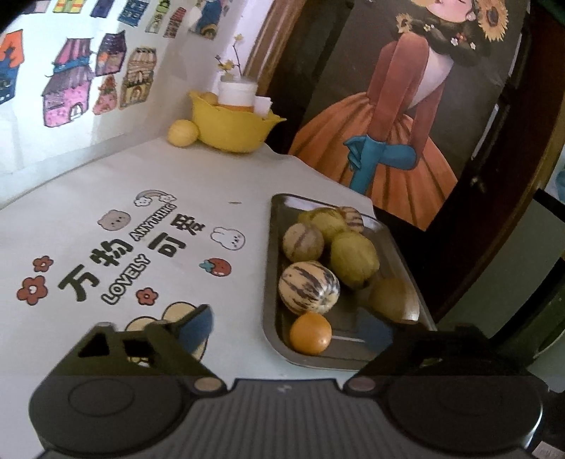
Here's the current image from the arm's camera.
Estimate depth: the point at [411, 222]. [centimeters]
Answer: 90.5 centimeters
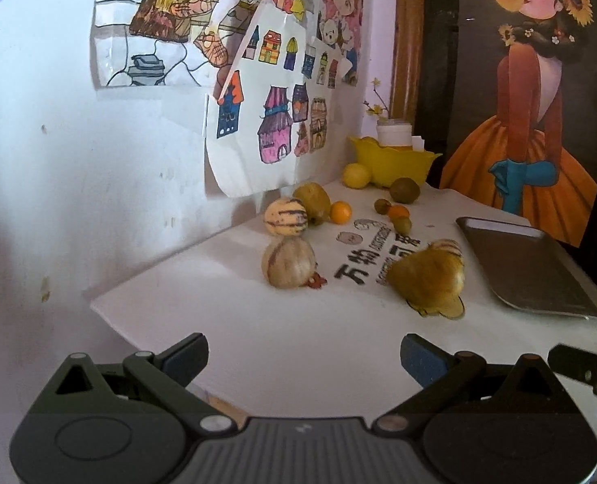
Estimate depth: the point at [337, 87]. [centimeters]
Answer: 56.3 centimeters
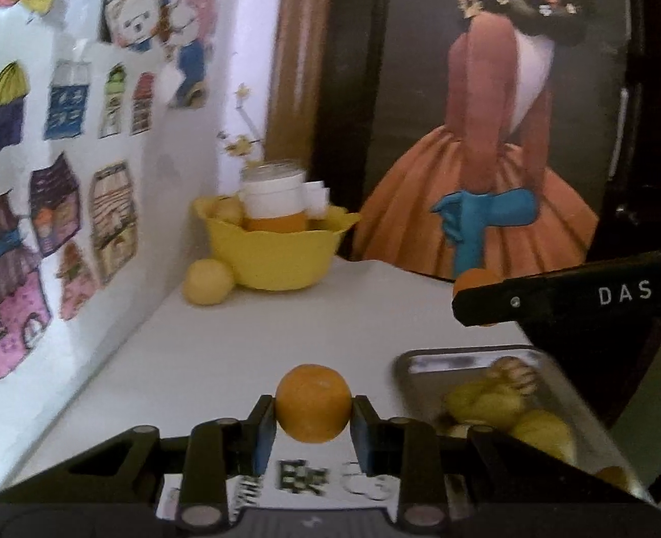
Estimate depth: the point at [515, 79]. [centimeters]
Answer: 68.0 centimeters
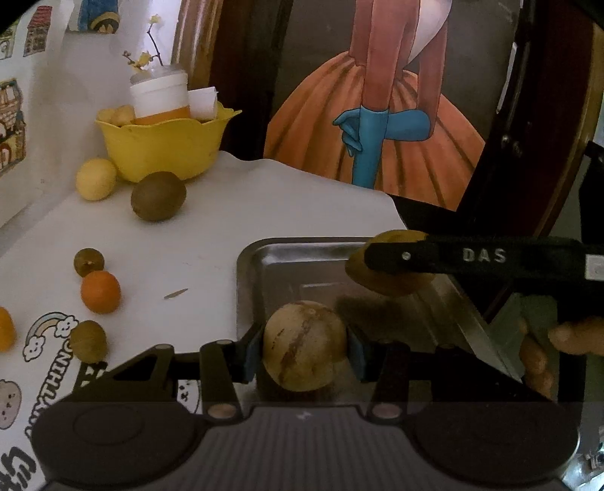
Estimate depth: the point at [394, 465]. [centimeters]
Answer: 4.0 centimeters
